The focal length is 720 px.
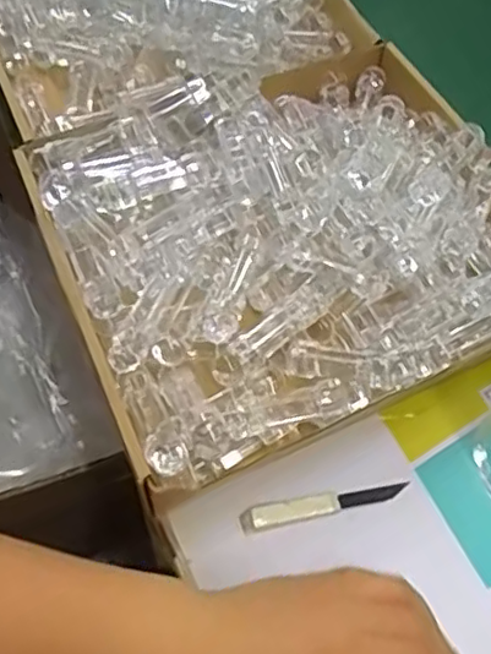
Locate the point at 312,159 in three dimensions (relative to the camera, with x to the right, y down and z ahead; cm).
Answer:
(5.0, -12.5, 52.9)

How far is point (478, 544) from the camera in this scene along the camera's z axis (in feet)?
1.410

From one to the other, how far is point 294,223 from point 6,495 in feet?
0.935

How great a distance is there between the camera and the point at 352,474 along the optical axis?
0.447 m

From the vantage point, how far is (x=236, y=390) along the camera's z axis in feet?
1.503

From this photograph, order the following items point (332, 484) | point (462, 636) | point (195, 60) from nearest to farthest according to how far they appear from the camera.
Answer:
point (462, 636) < point (332, 484) < point (195, 60)

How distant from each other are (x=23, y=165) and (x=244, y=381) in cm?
22.0

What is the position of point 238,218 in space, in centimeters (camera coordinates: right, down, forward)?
(-0.5, -7.6, 49.8)

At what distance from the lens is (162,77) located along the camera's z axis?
62.7cm

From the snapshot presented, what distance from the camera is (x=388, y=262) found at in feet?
1.603

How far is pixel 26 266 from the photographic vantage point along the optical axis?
756 millimetres

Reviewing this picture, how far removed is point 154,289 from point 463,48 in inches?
36.53

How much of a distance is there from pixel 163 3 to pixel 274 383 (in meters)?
0.318

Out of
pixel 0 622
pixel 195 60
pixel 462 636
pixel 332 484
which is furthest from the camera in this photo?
pixel 195 60

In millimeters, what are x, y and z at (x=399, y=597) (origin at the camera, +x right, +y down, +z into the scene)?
(77, 132, 368)

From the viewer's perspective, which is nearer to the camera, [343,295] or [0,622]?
[0,622]

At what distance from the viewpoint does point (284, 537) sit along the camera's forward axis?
0.433 meters

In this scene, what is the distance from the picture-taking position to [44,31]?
23.11 inches

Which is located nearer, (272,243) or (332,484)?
(332,484)

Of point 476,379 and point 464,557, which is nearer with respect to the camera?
point 464,557

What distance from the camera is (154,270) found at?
18.65 inches

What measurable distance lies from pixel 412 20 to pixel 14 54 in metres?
0.769

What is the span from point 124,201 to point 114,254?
0.043 metres
